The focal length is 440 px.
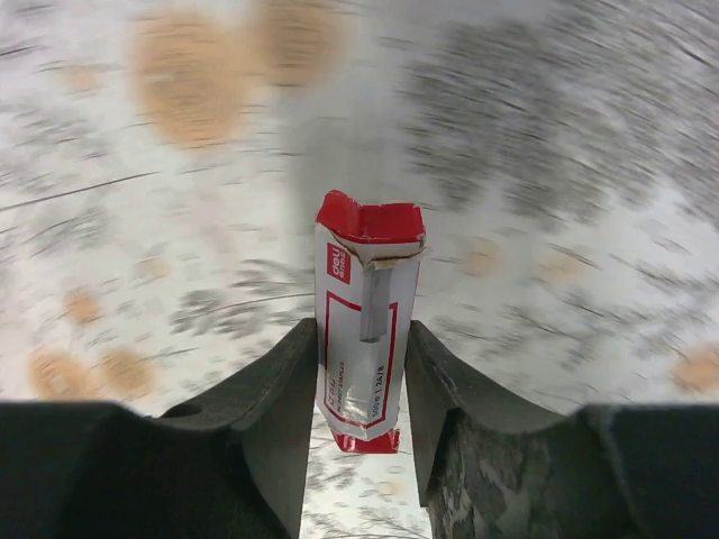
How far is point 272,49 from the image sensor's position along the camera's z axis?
0.144 metres

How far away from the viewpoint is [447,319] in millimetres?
171

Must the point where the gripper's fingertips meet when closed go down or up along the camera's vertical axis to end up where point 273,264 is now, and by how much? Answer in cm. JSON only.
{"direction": "up", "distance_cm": 2.3}

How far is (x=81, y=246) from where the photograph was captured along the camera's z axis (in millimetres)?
189

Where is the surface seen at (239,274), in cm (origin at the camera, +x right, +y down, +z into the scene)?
(-5.1, 0.0, 18.0)

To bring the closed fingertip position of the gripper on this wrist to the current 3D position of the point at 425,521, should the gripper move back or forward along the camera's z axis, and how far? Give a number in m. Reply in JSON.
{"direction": "back", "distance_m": 0.055}

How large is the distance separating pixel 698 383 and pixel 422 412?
129 millimetres

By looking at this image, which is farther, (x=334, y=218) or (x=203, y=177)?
(x=203, y=177)

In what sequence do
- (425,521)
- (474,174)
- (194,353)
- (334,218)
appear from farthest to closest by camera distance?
1. (194,353)
2. (474,174)
3. (334,218)
4. (425,521)

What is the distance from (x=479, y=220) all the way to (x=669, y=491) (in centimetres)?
13.0

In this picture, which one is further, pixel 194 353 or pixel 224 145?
pixel 194 353

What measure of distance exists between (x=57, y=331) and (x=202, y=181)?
11.7 centimetres

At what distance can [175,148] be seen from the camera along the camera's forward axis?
0.164 m

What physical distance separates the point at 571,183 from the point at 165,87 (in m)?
0.144

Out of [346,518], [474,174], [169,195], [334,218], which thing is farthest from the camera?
[346,518]

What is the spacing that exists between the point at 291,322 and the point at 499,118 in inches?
4.38

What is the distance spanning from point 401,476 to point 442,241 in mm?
118

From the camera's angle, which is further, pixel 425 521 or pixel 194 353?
pixel 194 353

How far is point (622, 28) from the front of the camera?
0.125 meters

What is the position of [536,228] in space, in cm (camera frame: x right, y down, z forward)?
(6.0, -1.6, 15.1)

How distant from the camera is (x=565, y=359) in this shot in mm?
169

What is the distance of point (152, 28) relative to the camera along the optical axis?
149 mm

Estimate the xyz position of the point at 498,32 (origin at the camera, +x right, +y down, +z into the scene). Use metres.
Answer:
(0.041, -0.073, 0.131)

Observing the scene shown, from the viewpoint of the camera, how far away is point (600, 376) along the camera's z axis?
0.169 metres

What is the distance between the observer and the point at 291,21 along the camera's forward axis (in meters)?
0.140

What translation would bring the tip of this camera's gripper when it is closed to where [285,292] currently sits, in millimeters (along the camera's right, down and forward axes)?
(-31, -11, 30)

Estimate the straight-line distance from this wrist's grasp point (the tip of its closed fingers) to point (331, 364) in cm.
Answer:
1.6
